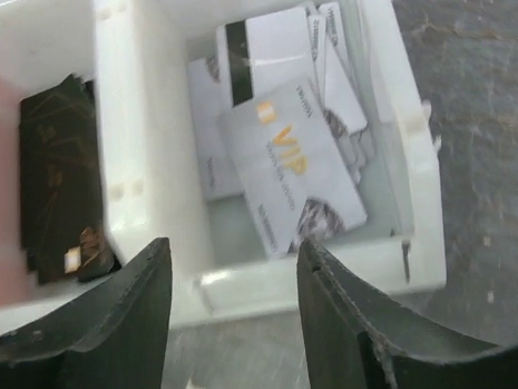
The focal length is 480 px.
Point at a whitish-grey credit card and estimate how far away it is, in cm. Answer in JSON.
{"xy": [305, 204], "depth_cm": 24.8}
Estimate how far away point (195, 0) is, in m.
0.263
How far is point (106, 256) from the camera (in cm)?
26.3
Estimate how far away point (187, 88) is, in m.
0.279
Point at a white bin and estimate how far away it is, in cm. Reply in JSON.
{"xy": [132, 9], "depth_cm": 22.2}
